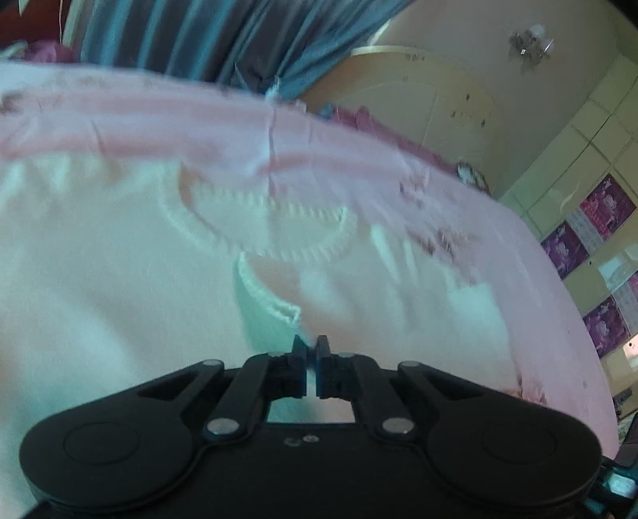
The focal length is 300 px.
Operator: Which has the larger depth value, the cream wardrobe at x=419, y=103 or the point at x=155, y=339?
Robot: cream wardrobe at x=419, y=103
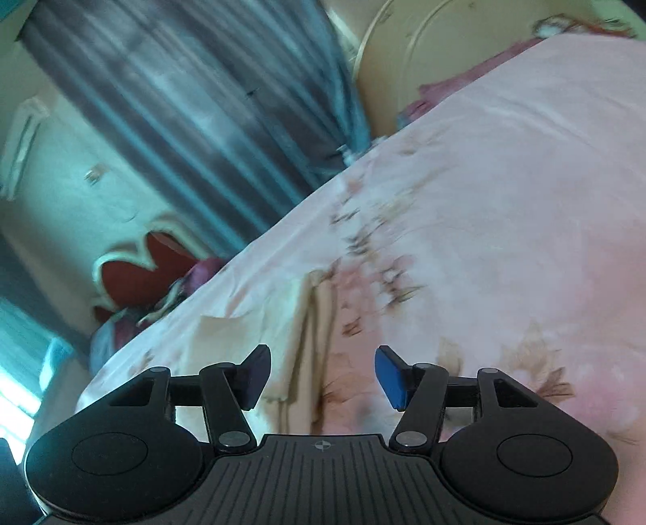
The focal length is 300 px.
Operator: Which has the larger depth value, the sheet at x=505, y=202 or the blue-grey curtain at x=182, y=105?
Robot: blue-grey curtain
